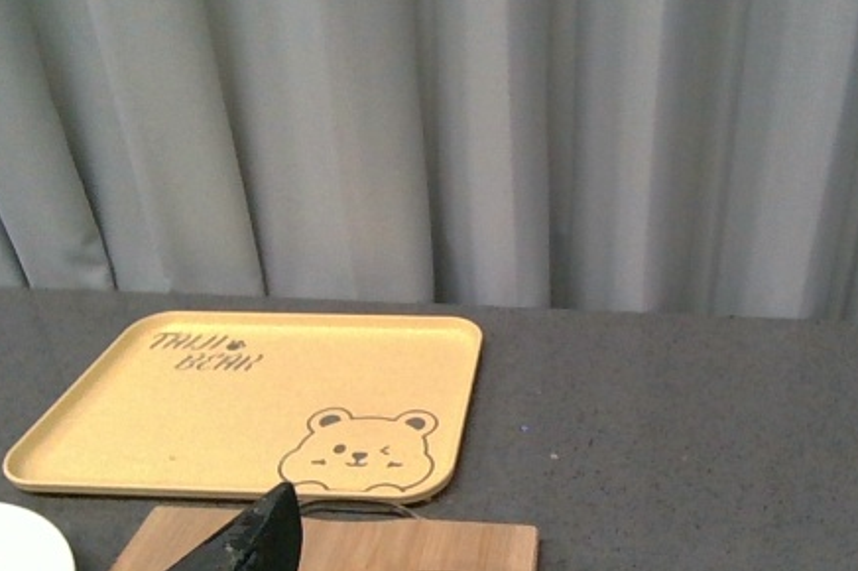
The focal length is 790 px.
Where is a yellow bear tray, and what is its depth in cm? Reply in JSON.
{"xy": [223, 406], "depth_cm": 59.5}
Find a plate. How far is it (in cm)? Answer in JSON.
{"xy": [0, 544], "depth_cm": 44.2}
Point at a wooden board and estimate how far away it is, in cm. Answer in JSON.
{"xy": [341, 554], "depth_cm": 44.8}
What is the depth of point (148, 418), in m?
0.584
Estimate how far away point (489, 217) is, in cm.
70.0
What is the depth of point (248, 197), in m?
0.710
